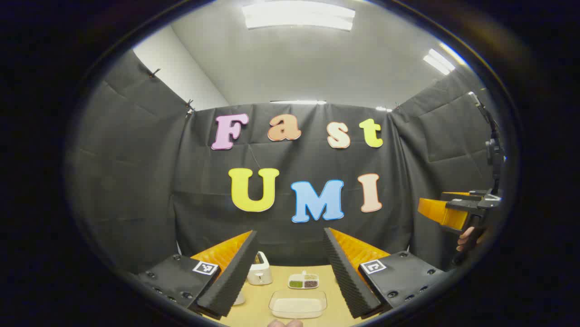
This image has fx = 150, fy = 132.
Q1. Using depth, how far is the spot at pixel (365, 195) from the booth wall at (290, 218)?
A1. 22.3 in

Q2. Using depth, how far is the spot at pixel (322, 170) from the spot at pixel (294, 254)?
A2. 28.8 in

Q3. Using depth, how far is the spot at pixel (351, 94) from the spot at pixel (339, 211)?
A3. 107.9 in

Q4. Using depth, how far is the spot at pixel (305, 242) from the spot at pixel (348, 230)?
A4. 12.5 in

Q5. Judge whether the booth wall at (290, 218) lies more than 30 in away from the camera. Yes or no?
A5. yes

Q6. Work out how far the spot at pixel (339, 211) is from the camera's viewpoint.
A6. 36.4 in

